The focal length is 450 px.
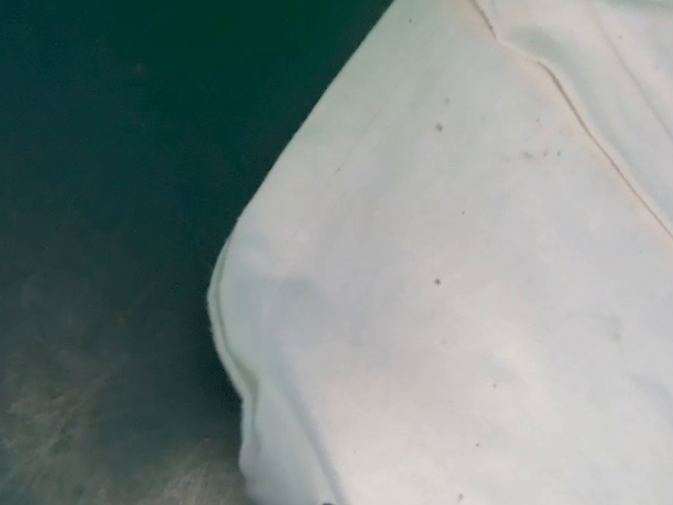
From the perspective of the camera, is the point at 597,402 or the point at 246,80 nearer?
the point at 246,80

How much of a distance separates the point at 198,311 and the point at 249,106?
2.45 inches

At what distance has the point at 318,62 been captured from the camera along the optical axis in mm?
146

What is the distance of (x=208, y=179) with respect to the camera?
0.449 ft

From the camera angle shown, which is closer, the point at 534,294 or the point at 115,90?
the point at 115,90

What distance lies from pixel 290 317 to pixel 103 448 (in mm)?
67

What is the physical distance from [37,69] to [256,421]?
0.118 meters

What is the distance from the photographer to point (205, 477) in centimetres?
13.9

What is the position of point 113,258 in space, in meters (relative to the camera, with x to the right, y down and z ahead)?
(-0.067, 0.002, 0.129)

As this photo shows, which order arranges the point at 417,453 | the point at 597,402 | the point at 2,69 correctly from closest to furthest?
the point at 2,69 → the point at 417,453 → the point at 597,402

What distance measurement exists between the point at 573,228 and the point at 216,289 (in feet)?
0.434

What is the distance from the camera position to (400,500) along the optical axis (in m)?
0.157

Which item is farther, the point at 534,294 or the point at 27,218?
the point at 534,294

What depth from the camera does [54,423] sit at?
0.410 feet

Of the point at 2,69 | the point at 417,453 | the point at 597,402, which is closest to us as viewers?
the point at 2,69

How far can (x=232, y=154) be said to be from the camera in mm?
139

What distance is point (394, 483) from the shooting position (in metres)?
0.156

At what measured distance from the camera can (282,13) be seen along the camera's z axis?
0.466ft

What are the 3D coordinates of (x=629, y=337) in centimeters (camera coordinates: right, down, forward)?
(11.3, 3.1, 18.7)

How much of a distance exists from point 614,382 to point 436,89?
126 millimetres

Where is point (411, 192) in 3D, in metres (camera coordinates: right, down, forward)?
(0.025, -0.019, 0.156)

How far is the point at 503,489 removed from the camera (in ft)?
0.558

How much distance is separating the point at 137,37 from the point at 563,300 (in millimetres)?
169
